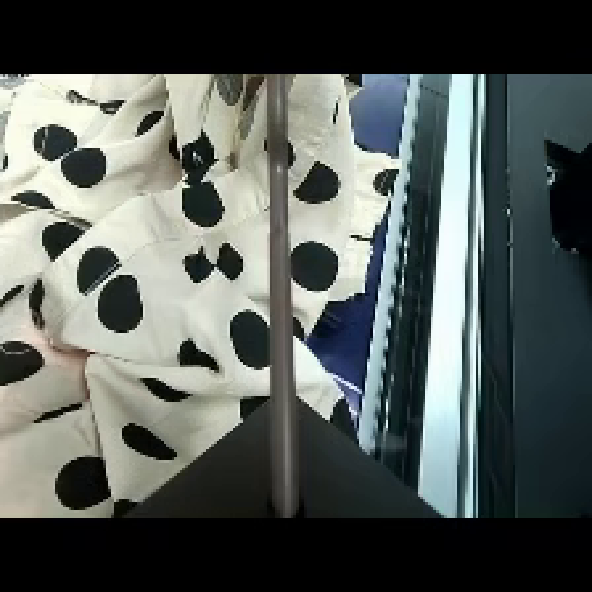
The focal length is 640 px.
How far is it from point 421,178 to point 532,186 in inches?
3.62

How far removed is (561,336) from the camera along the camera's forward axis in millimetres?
443

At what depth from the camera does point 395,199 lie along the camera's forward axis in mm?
522

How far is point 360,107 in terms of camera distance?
57.5cm

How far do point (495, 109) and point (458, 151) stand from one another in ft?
0.201

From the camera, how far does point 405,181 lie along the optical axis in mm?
540

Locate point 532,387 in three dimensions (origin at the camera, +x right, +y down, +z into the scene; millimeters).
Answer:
(165, 51, 409)

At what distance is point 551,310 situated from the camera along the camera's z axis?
45.6cm

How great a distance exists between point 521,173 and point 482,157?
4.5 centimetres

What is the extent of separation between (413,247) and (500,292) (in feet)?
0.247

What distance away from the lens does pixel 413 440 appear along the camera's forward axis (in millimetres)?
396

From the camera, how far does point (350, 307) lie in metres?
0.440

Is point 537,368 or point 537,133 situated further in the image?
point 537,133

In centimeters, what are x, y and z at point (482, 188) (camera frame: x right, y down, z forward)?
(17.9, -10.3, 55.2)

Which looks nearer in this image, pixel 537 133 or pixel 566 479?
pixel 566 479

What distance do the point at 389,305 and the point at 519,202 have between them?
15.7 cm

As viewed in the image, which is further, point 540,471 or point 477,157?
point 477,157

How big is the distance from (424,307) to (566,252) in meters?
0.133

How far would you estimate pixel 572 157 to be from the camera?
57.4 cm

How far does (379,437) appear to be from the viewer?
0.390 m

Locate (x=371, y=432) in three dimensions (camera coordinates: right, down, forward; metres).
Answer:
(0.058, 0.077, 0.390)
